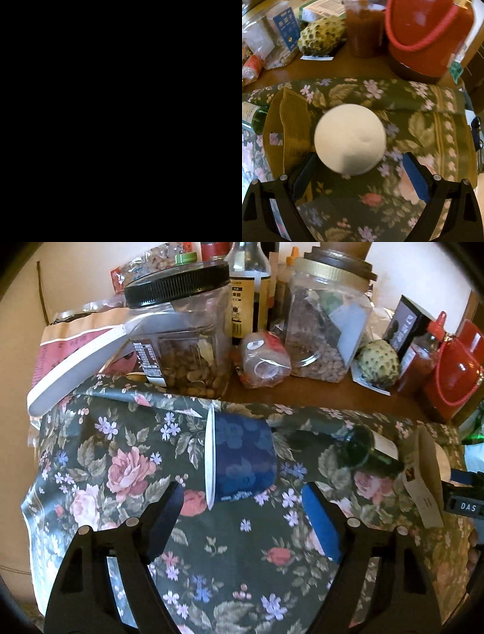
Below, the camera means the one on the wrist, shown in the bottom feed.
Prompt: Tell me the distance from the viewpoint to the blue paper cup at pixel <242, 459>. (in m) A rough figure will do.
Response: 0.10

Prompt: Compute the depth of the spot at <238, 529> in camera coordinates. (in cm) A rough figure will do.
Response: 13

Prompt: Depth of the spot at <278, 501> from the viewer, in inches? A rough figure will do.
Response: 6

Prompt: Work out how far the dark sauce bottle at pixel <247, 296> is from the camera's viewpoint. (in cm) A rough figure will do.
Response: 17

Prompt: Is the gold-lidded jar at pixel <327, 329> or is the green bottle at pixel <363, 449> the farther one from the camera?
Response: gold-lidded jar

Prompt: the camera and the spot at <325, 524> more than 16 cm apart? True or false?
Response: False

